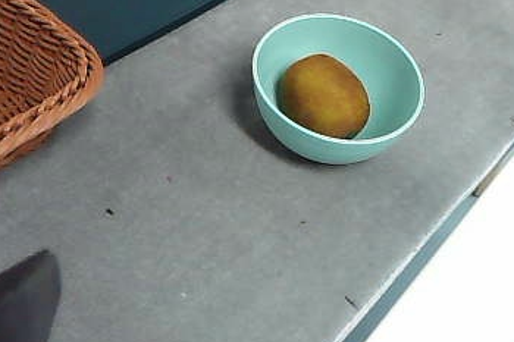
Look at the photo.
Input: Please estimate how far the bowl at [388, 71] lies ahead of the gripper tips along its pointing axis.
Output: 36.3 cm more.
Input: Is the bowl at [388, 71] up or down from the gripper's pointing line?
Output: Go down.
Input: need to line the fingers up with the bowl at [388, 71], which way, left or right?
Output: From what I can see, right.
